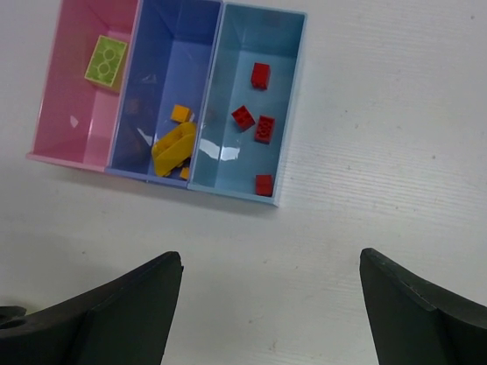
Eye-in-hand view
**L/R offset to the lime lego from the tips (meters)?**
left 0.172

**L/R offset to the pink bin seen at [75, 127] from the tips (meters)?**
left 0.206

**L/R offset to the light blue bin seen at [267, 39] from the tips (meters)?**
left 0.008

**L/R offset to the medium blue bin seen at [165, 52] from the tips (meters)?**
left 0.115

**If the gripper moves 0.21 m in the direction it points, is it still short of the lime lego, or not?**
yes

**How much more forward travel do the fingers need to be level with the pink bin seen at [75, 127] (meters)? Just the number.**
0.213

**How far is the light blue bin seen at [267, 39] beyond where the jaws currently end, along the gripper axis (meters)? Just the number.**
0.271

